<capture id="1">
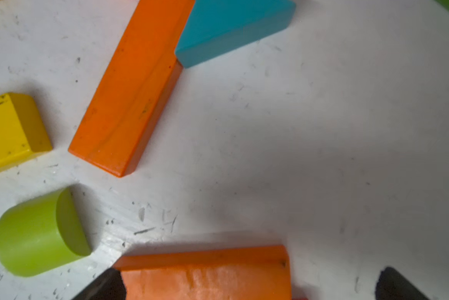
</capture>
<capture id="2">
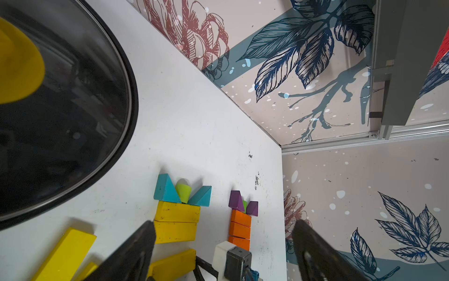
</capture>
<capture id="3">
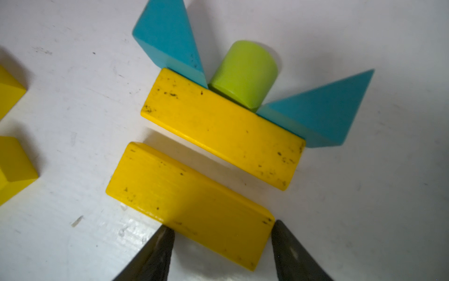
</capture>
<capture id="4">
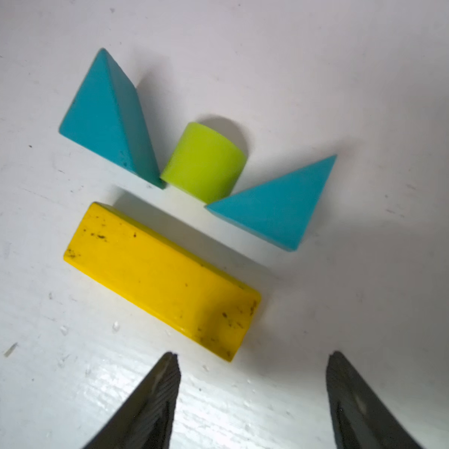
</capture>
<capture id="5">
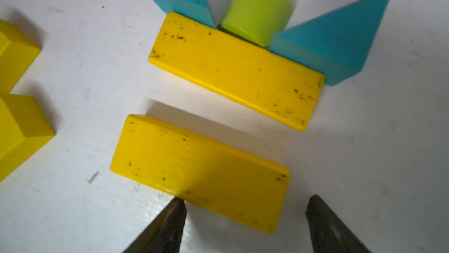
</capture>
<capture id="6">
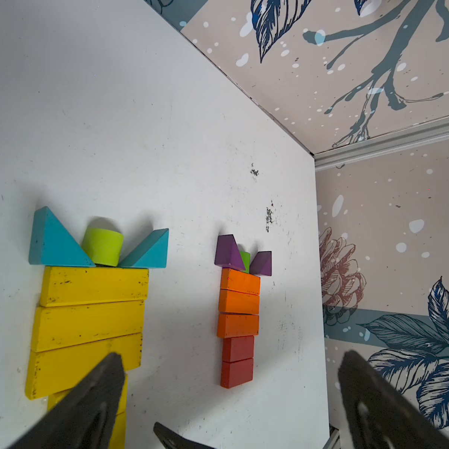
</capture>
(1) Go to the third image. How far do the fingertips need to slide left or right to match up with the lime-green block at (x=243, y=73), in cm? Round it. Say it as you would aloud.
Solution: Right: one centimetre
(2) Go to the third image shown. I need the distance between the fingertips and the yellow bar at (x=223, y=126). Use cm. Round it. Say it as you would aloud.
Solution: Six centimetres
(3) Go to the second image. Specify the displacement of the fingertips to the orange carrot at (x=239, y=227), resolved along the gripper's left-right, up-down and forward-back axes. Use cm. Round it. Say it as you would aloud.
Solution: Right: four centimetres; down: thirty-one centimetres; forward: twenty-two centimetres
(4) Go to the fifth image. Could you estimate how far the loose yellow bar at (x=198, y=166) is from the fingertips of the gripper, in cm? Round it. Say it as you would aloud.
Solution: Three centimetres
